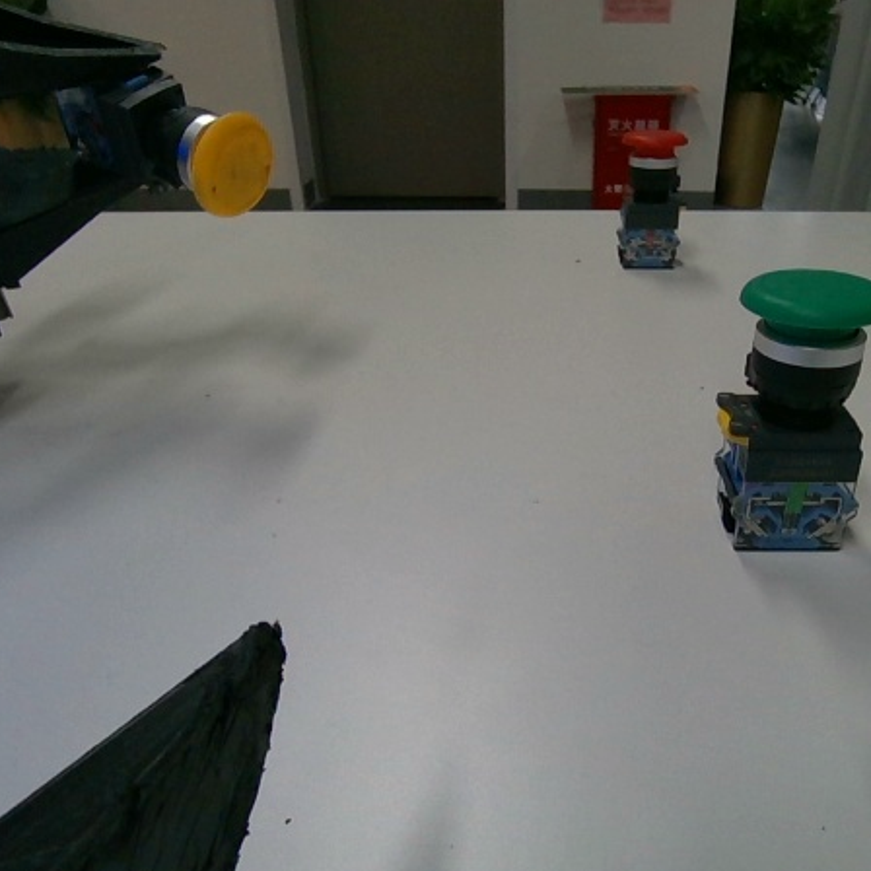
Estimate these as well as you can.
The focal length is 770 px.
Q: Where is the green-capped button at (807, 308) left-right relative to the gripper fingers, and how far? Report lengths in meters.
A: 0.063m right
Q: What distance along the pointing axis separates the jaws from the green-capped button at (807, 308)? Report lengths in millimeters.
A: ~116mm
